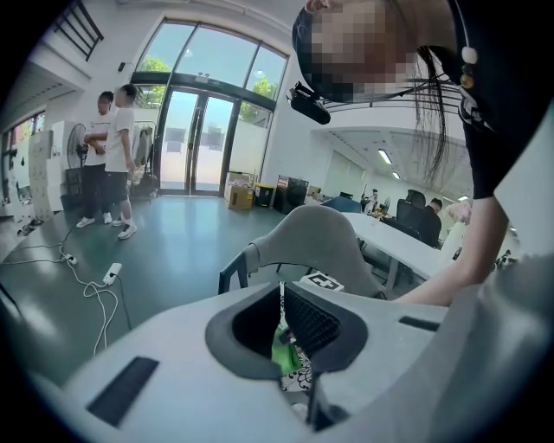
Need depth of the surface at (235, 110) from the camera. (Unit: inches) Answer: Roughly 90.3in
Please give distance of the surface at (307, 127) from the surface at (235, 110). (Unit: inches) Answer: Roughly 75.5in
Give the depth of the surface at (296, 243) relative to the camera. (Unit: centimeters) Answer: Roughly 51.4cm
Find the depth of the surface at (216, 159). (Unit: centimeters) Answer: Roughly 257.8cm
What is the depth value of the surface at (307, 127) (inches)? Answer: Roughly 122.2in
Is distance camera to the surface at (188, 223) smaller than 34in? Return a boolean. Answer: False
